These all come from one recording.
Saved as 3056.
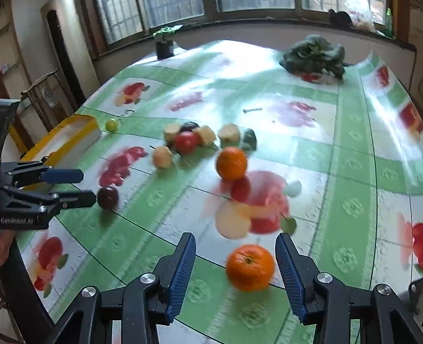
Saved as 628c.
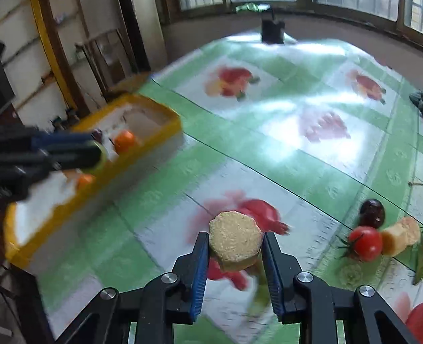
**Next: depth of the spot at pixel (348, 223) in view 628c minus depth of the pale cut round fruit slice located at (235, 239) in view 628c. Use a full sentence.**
Measured from the camera, the spot at pixel (348, 223) in view 628c sits behind the pale cut round fruit slice located at (235, 239) in view 628c by 1.9 inches.

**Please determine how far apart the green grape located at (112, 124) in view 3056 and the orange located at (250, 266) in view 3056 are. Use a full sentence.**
Going straight from the green grape located at (112, 124) in view 3056 to the orange located at (250, 266) in view 3056 covers 15.0 inches.

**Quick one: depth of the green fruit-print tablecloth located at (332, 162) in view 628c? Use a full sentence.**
The green fruit-print tablecloth located at (332, 162) in view 628c appears at a camera distance of 8.2 inches.

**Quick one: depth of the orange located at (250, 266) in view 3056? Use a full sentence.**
The orange located at (250, 266) in view 3056 has a depth from the camera of 5.0 inches.

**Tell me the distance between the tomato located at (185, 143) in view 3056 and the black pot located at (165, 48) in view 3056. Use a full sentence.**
The tomato located at (185, 143) in view 3056 and the black pot located at (165, 48) in view 3056 sit about 19.2 inches from each other.

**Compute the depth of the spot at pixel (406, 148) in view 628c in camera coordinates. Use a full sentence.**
Relative to the camera, the spot at pixel (406, 148) in view 628c sits at a depth of 7.8 inches.

